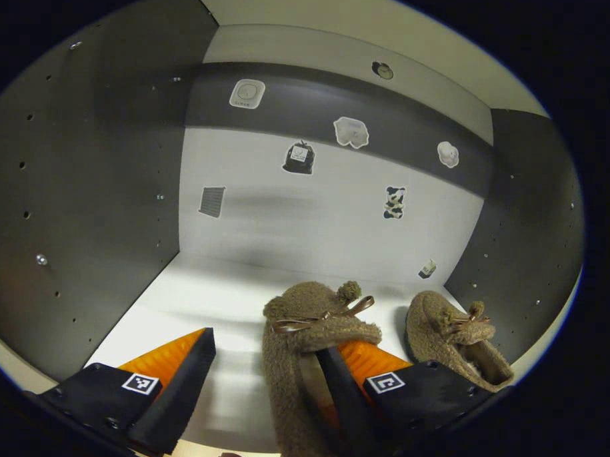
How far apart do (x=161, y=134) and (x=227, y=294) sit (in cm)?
22.5

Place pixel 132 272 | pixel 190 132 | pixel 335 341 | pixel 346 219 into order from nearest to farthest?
pixel 335 341 → pixel 132 272 → pixel 190 132 → pixel 346 219

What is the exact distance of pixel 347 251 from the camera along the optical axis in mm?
320

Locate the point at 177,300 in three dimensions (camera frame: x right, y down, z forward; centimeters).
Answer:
(-14.0, 9.3, 19.5)

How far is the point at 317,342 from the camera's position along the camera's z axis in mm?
110

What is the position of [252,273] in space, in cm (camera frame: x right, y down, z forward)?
(-7.5, 7.4, 29.3)

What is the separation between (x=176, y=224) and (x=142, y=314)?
15.6cm

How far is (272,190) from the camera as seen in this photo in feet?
0.872

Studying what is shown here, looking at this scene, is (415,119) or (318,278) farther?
(318,278)

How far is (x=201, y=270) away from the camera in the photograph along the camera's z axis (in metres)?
0.265

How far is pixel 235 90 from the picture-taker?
0.641ft

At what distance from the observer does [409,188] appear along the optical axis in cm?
27.9

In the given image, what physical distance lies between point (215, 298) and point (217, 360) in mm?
93

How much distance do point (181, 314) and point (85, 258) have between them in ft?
0.401

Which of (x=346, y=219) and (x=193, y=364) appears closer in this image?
(x=193, y=364)

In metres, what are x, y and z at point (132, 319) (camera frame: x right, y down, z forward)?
(-0.166, 0.104, 0.141)

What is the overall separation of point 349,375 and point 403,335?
18.6cm

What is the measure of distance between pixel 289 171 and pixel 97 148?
0.211 meters

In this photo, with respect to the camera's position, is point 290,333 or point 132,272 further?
point 132,272

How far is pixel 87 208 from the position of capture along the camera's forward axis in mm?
87

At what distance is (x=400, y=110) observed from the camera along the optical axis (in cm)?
22.2

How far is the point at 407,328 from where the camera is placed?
0.201 metres

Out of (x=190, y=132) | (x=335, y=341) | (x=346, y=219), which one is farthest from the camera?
(x=346, y=219)
